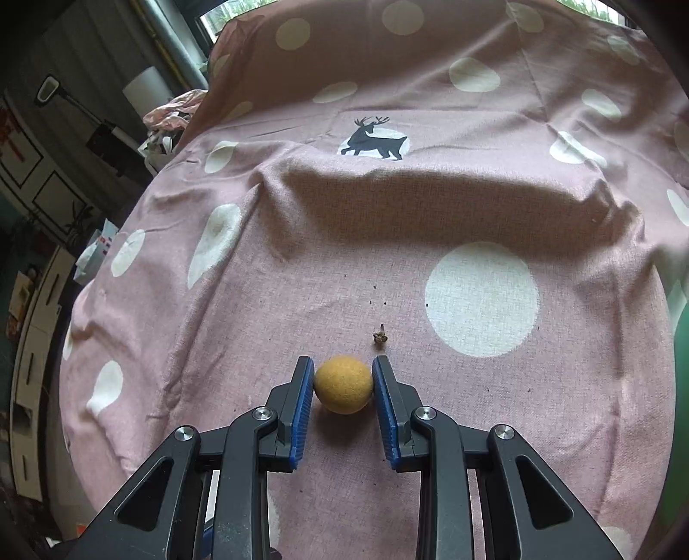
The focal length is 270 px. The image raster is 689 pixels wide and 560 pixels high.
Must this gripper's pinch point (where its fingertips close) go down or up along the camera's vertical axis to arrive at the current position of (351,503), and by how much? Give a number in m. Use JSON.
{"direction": "down", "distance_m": 0.062}

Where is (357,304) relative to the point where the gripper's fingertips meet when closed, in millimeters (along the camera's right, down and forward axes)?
(7, -32, 19)

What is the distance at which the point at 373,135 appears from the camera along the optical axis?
22.3 centimetres

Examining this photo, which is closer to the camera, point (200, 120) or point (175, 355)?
point (175, 355)

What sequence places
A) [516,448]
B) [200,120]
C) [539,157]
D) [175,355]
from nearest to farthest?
[516,448] < [175,355] < [539,157] < [200,120]

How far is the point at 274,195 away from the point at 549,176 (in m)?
0.185

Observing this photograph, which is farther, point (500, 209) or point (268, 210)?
point (268, 210)

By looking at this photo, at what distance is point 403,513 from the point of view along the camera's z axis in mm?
90

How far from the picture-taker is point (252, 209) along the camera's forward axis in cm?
17.3

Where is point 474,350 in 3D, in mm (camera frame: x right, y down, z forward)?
(66, 27, 120)

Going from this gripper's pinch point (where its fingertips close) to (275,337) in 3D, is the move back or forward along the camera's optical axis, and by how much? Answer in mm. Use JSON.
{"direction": "forward", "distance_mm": 23}

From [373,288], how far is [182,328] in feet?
0.378

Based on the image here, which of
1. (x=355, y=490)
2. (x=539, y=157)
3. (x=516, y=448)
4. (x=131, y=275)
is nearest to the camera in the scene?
(x=516, y=448)

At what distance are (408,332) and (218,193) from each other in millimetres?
200

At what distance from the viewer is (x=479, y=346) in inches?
4.72

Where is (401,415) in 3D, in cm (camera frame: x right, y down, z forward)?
(1.8, 3.9, 7.8)

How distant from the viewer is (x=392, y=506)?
0.093 meters

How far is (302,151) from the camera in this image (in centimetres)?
18.9

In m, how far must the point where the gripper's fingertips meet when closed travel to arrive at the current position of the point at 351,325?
0.025

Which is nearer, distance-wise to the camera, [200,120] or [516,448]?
[516,448]

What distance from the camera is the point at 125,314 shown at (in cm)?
20.0

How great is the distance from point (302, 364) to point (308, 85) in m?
0.425

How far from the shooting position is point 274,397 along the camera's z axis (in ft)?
0.301

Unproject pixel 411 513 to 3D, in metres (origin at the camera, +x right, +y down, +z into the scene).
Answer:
(0.031, 0.100, 0.089)

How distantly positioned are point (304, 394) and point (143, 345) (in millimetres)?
174

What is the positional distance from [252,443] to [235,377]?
8.9cm

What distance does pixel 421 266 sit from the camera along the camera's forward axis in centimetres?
14.9
